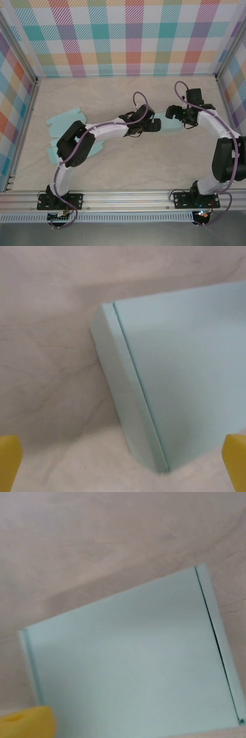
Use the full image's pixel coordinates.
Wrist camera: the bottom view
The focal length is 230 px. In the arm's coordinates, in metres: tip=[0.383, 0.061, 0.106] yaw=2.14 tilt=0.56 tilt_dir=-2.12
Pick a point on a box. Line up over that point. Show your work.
Box: pixel (131, 665)
Where the gripper would land: (182, 689)
Error right in the picture ~ -0.035 m
Error up in the picture ~ 0.014 m
Picture right, in the arm's axes = (cos(yaw), sin(yaw)) = (cos(2.14), sin(2.14)) = (-0.539, 0.842)
Picture up, in the arm's axes = (-sin(yaw), cos(yaw)) = (-0.842, -0.539)
Move = error right * picture right + error up * picture up = -0.035 * (-0.539, 0.842) + 0.014 * (-0.842, -0.539) = (0.007, -0.037) m
Goal = tip + move = (0.383, 0.061) + (0.007, -0.037) = (0.390, 0.024) m
Length of the move = sqrt(0.007**2 + (-0.037)**2) = 0.038 m
Lined up to begin with (within 0.02 m)? 0.038 >= 0.02, so no
